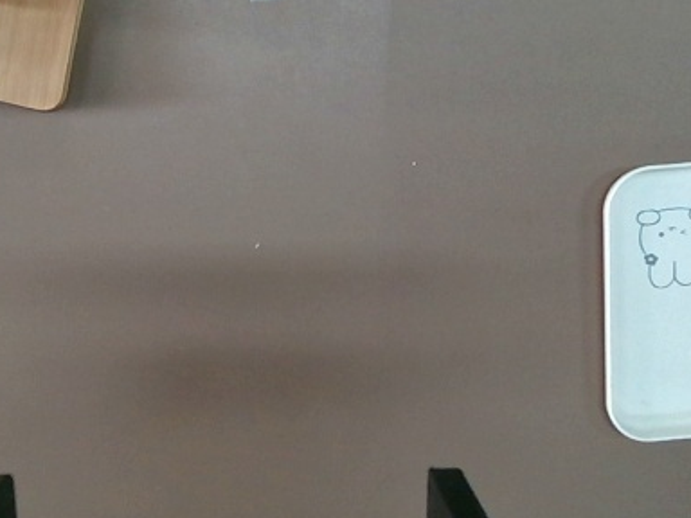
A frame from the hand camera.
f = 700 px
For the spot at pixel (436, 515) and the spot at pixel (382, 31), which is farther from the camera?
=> the spot at pixel (382, 31)
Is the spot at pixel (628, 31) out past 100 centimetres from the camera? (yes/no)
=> no
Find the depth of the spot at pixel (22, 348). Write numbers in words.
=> fifty-two centimetres
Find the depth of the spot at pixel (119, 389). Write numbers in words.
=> fifty-four centimetres
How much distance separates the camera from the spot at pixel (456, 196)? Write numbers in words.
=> fifty-four centimetres
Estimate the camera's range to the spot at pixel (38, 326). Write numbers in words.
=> fifty-two centimetres
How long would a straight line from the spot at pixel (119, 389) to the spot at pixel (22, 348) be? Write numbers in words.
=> eight centimetres
